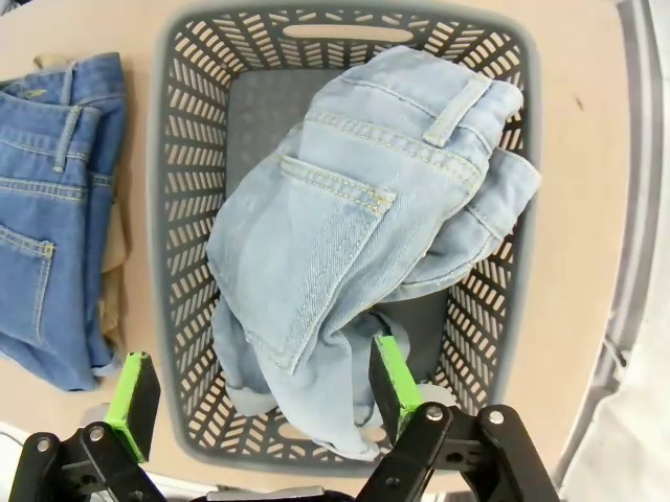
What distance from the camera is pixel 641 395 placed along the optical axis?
3.490 ft

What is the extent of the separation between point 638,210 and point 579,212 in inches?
51.87

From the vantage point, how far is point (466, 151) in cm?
17.8

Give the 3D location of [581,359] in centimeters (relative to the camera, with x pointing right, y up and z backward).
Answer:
(27.6, -11.3, -35.2)

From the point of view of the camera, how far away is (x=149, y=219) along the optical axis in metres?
0.200

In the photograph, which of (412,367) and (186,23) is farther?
(412,367)

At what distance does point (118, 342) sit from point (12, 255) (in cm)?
14.5

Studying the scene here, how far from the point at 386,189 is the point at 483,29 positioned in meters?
0.119

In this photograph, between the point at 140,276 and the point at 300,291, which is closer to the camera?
the point at 300,291

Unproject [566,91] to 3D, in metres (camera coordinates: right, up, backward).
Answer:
(0.222, 0.160, -0.290)

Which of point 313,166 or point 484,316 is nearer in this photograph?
point 313,166

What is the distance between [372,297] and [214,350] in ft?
0.584

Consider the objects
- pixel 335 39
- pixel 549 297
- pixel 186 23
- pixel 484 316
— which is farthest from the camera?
pixel 549 297

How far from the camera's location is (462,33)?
0.635 ft

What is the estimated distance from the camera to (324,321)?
190mm

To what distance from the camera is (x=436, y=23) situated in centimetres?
18.6

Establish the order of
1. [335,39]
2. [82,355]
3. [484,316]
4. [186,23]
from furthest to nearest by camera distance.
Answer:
[82,355] → [484,316] → [335,39] → [186,23]

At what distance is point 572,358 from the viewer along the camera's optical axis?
351 millimetres

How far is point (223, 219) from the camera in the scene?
268 mm

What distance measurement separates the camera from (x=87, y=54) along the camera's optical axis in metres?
0.287

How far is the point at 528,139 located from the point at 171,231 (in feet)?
0.716

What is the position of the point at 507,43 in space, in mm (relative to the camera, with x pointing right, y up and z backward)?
(104, 130, -187)

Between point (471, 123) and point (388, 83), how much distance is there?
2.38 inches
